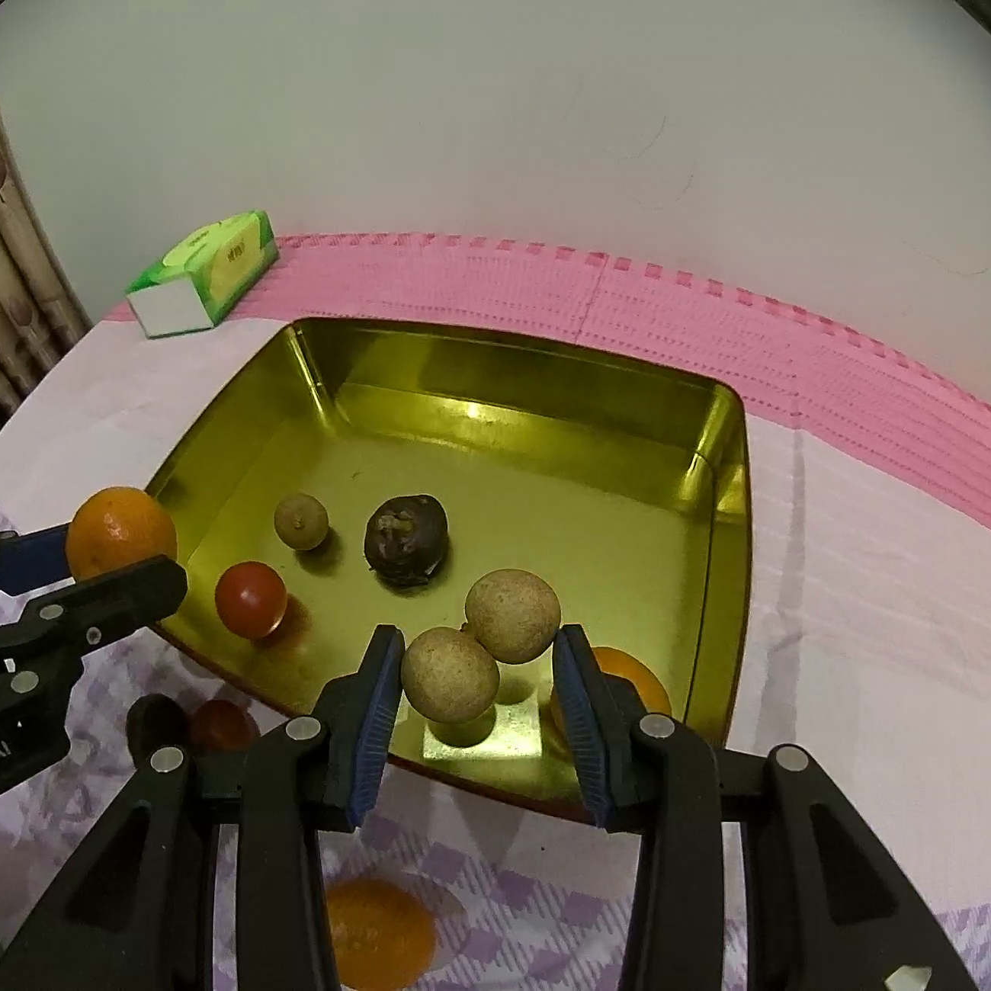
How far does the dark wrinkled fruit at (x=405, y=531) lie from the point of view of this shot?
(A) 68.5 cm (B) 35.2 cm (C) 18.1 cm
C
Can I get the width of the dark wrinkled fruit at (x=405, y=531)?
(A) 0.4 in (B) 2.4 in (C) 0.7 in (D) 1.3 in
D
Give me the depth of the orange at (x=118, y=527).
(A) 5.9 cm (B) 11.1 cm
B
